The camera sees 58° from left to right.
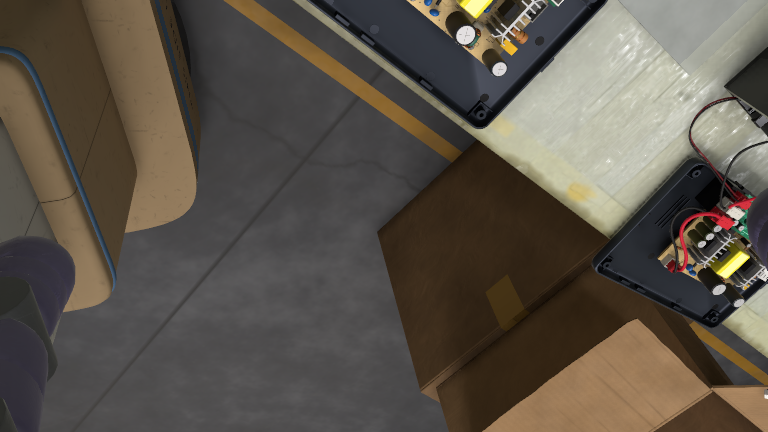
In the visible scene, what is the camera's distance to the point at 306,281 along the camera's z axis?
151.5 cm

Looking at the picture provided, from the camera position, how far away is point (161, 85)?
996 mm

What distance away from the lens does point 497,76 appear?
16.58 inches

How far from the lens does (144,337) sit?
1.528m

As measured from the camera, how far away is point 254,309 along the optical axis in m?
1.536

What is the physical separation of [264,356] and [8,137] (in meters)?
1.015

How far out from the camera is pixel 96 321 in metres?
1.479

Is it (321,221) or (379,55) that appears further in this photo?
(321,221)

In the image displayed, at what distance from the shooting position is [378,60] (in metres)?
0.440

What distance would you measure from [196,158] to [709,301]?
2.604 feet

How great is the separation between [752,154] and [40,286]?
546 millimetres

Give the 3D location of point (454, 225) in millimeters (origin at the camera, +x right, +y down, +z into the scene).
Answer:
(131, 18, 1281)

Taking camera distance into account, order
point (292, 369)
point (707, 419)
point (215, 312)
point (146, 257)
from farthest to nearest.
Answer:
point (292, 369), point (215, 312), point (146, 257), point (707, 419)

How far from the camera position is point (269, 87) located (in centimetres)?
123.8

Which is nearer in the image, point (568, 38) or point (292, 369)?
point (568, 38)

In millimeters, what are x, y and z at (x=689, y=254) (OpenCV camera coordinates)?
(247, 31, 556)

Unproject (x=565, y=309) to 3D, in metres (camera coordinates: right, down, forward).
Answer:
(0.266, 0.137, 1.006)

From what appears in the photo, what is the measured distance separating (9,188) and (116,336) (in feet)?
2.959

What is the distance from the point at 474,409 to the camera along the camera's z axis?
1.032m

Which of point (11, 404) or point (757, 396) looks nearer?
point (11, 404)

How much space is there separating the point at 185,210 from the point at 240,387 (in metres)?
0.696

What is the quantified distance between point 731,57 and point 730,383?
1.978ft

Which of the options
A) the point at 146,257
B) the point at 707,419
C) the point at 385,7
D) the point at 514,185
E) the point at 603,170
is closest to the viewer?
the point at 385,7
